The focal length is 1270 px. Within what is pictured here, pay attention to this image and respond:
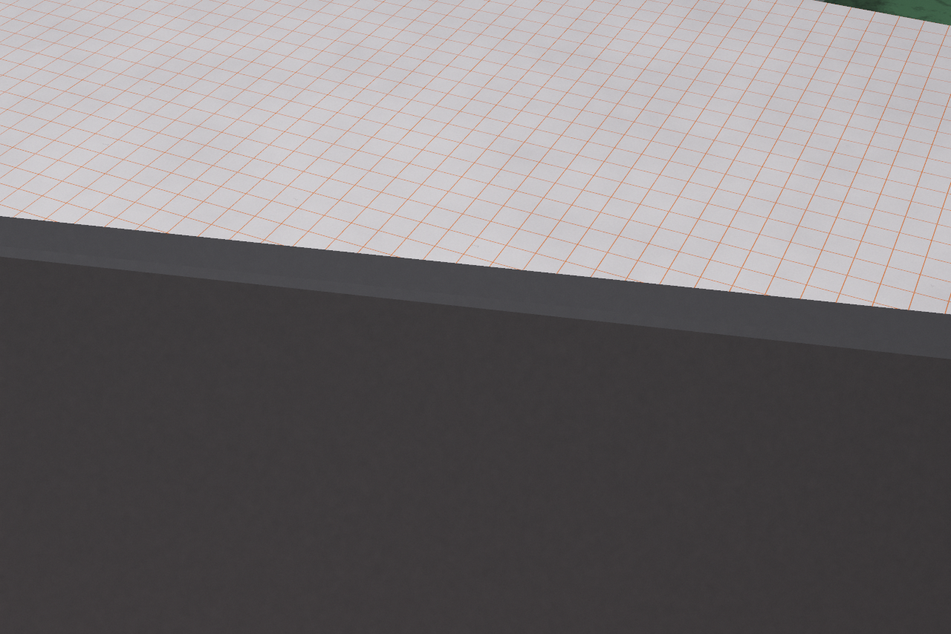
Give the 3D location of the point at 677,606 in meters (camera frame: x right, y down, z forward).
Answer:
(0.032, 0.047, 0.205)

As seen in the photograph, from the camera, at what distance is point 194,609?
0.23m

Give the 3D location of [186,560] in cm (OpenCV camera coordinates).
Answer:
(-5.0, 4.2, 22.1)

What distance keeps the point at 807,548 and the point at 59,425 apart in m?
0.12

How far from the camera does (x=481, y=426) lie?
181 millimetres

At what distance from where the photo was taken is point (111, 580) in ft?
0.75

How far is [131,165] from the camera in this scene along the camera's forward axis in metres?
0.61

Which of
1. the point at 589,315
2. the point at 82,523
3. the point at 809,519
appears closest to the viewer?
the point at 589,315

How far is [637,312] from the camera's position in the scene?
6.38 inches

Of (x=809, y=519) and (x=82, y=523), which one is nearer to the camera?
(x=809, y=519)

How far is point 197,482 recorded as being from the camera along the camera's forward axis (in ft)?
0.67

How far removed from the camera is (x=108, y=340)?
0.597 ft

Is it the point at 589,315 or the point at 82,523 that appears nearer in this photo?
the point at 589,315

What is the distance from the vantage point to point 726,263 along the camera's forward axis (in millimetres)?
547

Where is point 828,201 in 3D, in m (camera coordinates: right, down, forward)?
(0.162, -0.053, 0.585)

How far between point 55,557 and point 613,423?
0.11 metres

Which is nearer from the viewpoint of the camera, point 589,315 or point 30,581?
point 589,315

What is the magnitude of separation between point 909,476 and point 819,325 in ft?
0.10

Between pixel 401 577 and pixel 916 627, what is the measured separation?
82mm

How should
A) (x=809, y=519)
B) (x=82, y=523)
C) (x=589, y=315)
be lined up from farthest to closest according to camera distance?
(x=82, y=523), (x=809, y=519), (x=589, y=315)

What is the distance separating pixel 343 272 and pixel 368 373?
17mm

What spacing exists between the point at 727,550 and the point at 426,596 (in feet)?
0.17

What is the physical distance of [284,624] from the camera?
23.0 centimetres
